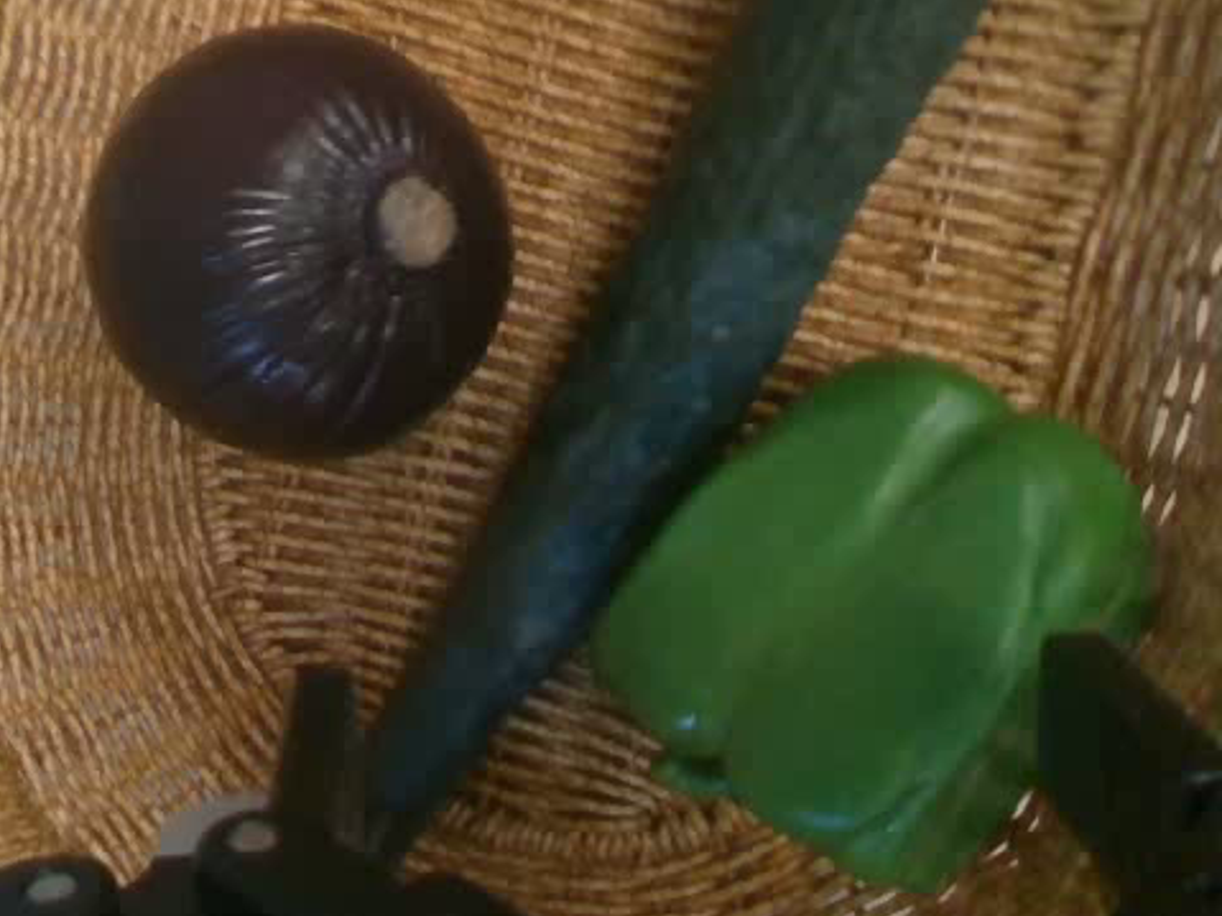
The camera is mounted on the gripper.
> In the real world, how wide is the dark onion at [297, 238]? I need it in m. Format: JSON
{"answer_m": 0.080}
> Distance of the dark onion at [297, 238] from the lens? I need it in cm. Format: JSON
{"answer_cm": 26.8}
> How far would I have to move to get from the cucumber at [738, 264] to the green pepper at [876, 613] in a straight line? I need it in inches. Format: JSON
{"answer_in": 2.6}
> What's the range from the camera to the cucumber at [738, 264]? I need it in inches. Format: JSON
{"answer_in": 10.6}
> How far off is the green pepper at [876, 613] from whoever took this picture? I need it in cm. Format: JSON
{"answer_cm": 24.4}
